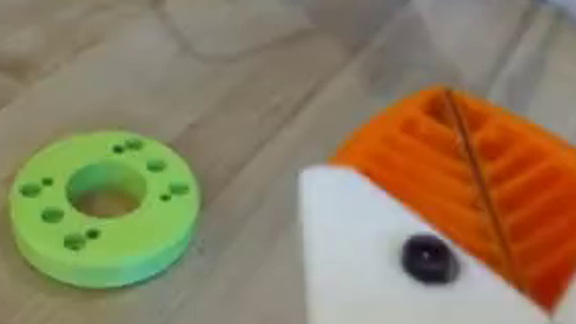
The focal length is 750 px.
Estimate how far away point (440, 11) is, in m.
0.584
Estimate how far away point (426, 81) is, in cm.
50.2
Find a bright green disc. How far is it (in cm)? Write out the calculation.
Position in the image: (102, 192)
Edge pixels: (11, 210), (197, 210)
Span in the image = 197 - 11 = 186 px
Real span ≈ 8.4 cm
Depth = focal length * real span / span in the image = 750 * 8.4 / 186 = 33.9 cm
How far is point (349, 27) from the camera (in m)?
0.545
